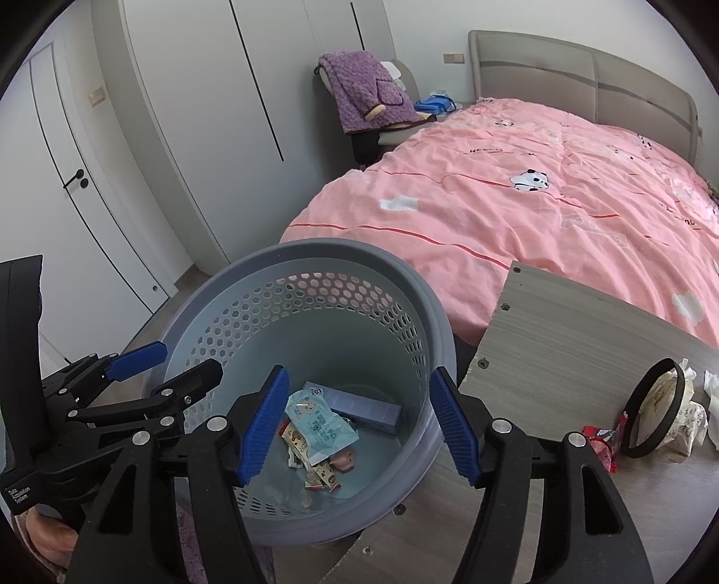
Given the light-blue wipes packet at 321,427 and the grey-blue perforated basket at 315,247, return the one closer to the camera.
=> The grey-blue perforated basket.
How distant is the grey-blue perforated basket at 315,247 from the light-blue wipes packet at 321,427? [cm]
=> 22.3 centimetres.
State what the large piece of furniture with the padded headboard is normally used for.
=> Sleeping
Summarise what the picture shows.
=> A black gripper with blue-padded fingers is held over a grey-blue basket containing a few packets and wrappers, beside a wooden surface and a bed with pink bedding in a bedroom.
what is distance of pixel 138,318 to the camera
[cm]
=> 127.4 centimetres.
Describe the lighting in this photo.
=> Fairly bright and even
